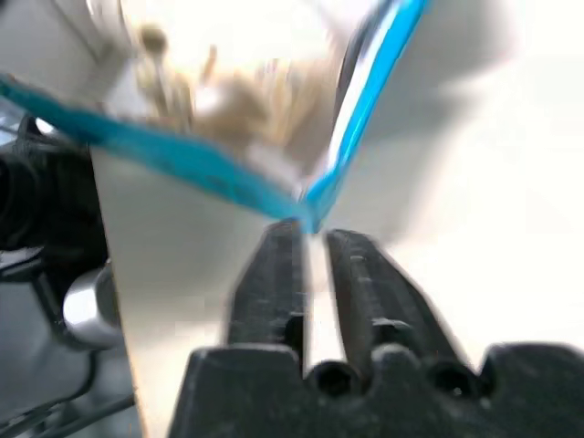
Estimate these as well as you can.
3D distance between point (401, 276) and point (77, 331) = 371 millimetres
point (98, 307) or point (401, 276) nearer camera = Point (401, 276)
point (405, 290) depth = 74 millimetres
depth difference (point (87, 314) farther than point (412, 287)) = 265 millimetres
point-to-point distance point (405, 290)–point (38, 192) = 380 millimetres
